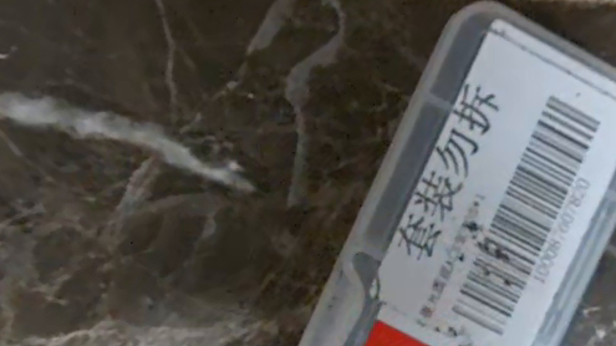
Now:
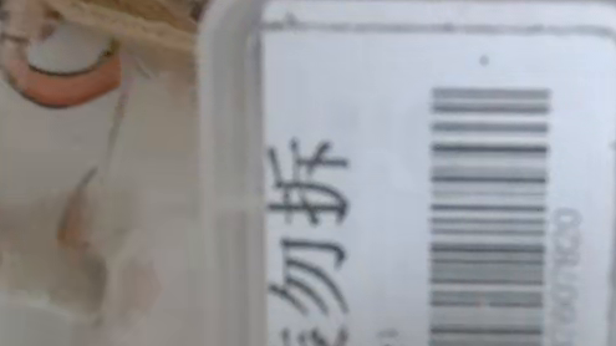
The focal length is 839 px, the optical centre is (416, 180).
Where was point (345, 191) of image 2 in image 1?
moved
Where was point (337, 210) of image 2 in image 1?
moved
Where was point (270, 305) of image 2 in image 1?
moved
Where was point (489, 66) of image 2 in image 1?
moved
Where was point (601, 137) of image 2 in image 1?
moved
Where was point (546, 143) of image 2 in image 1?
moved
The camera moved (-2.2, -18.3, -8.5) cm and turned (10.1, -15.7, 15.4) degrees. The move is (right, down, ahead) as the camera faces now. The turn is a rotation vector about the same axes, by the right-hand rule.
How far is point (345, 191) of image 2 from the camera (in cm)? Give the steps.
In image 1: it moved, so can't triangulate
Depth ≈ 7.0 cm
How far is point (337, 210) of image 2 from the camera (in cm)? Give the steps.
In image 1: it moved, so can't triangulate
Depth ≈ 7.0 cm
